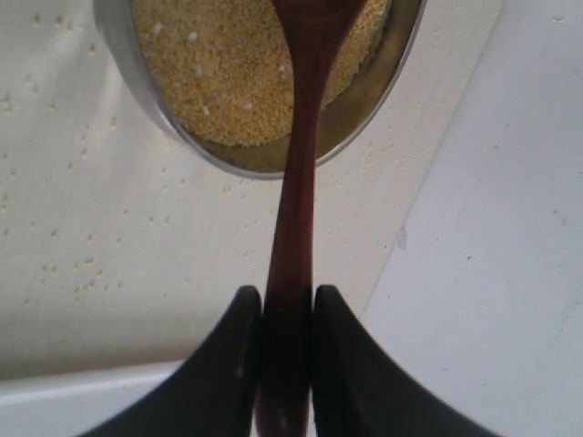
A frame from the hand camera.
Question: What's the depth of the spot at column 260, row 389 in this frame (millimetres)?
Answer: Somewhere near 99 mm.

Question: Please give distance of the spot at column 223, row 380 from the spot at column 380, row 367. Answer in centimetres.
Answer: About 2.8 cm.

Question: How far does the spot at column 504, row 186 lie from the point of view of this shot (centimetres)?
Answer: Roughly 38.1 cm.

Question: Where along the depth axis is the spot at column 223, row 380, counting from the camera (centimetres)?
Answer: Depth: 7.4 cm.

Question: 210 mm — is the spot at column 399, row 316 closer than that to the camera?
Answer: No

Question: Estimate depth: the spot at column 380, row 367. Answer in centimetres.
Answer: It's 8.0 cm away.

